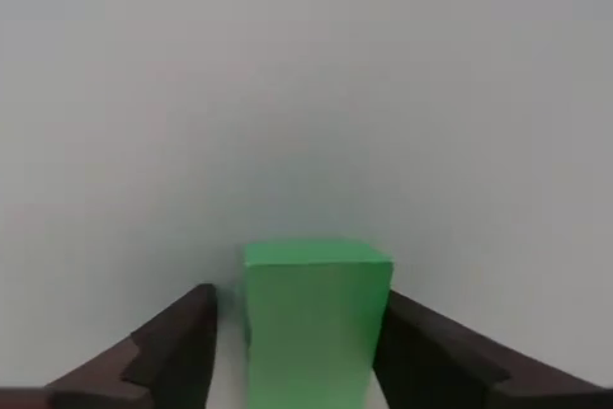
how far left right up down to get on the green block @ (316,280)

Right by 4 mm / up by 17 mm.

